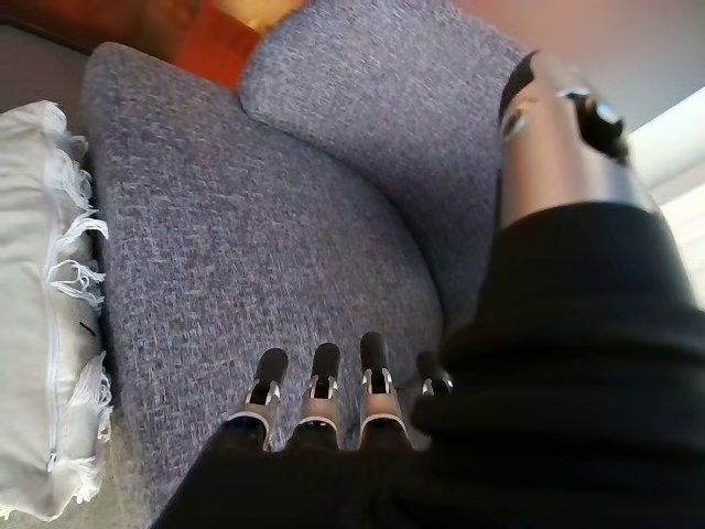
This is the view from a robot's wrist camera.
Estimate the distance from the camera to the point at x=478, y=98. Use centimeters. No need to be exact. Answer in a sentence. The point at x=478, y=98 appears at a camera distance of 61 cm.
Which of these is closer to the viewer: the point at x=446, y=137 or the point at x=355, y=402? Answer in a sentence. From the camera's viewpoint, the closer of the point at x=446, y=137 and the point at x=355, y=402 is the point at x=355, y=402.
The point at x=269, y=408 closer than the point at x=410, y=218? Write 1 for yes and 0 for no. 1
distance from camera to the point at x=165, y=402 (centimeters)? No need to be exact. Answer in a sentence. The distance between the lens and the point at x=165, y=402 is 28 cm.
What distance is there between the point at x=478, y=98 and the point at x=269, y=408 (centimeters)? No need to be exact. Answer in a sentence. Measured in 3D, the distance from the point at x=478, y=98 to the point at x=269, y=408 is 68 cm.
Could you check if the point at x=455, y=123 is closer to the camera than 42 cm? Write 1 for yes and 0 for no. 0
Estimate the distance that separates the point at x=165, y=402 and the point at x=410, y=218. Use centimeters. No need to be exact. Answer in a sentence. The distance separating the point at x=165, y=402 and the point at x=410, y=218 is roughly 59 cm.
